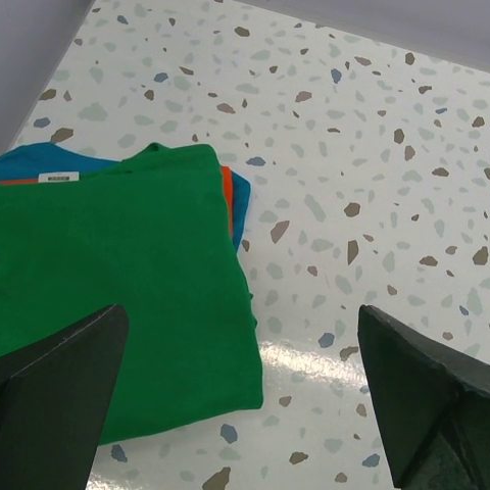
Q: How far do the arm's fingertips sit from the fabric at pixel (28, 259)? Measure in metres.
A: About 0.20 metres.
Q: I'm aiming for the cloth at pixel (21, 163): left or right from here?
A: Left, no doubt.
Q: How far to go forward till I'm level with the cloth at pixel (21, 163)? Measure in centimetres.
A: That'd be 22 centimetres.
